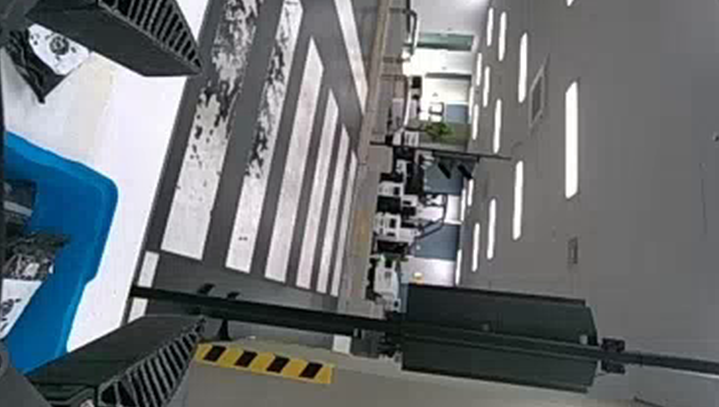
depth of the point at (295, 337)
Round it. Somewhere near 15 feet.
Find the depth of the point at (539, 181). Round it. The depth is 19 feet.
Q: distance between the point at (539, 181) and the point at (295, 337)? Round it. About 13 feet apart.
